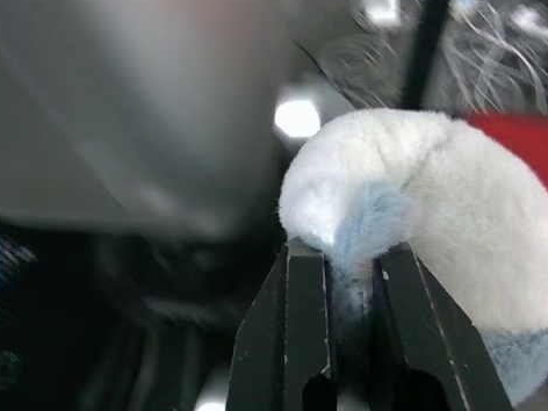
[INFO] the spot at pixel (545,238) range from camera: 9 centimeters.
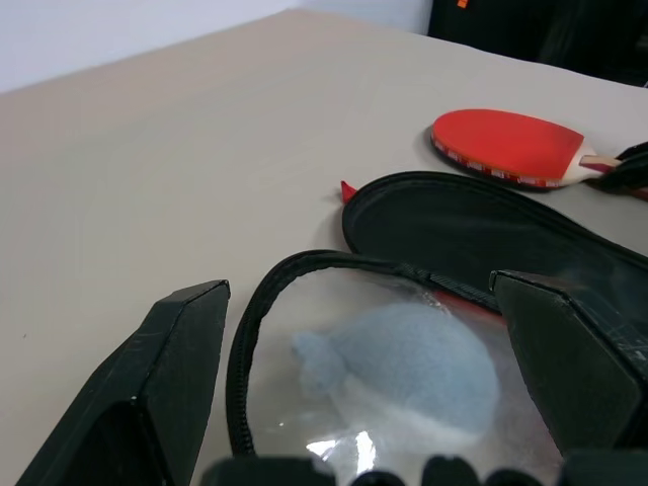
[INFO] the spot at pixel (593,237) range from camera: 27 centimeters.
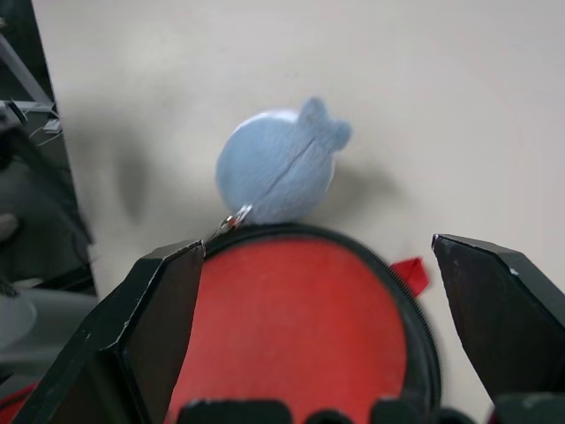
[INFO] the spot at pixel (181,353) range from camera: 8 centimeters.
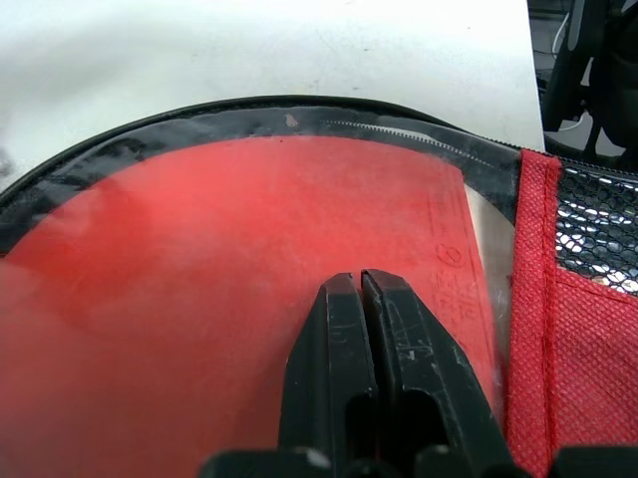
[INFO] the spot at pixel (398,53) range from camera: 21 centimeters.
